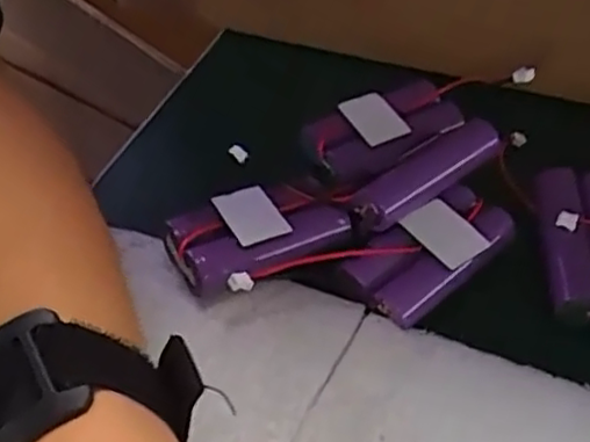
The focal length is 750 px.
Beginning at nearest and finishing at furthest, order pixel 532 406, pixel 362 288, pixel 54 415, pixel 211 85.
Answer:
pixel 54 415
pixel 532 406
pixel 362 288
pixel 211 85

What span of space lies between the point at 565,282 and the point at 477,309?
0.110 feet

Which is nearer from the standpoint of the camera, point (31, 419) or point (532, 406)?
point (31, 419)

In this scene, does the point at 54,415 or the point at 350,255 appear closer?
the point at 54,415

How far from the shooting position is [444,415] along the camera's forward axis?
0.247 m

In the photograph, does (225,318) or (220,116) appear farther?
(220,116)

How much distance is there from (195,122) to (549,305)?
0.213 m

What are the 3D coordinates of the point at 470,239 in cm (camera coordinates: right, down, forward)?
(6.7, 0.7, 28.3)

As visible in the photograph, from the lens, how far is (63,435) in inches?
6.93

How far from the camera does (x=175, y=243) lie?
285mm

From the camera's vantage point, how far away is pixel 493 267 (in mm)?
293

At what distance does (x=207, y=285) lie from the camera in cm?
27.3

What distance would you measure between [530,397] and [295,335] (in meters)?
0.083

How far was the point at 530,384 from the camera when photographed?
25.5cm

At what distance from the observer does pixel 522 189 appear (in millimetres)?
310

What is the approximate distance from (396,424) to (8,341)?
0.403ft

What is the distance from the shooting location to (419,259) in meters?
0.282

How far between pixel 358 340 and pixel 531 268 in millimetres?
75

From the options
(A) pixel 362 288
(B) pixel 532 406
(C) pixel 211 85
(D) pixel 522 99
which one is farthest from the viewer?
(C) pixel 211 85

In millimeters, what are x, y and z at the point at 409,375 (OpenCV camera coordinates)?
(40, 53, 259)

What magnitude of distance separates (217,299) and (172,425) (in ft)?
0.241

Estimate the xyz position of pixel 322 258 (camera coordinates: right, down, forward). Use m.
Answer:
(0.010, 0.014, 0.284)

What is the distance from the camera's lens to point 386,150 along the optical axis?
12.74 inches
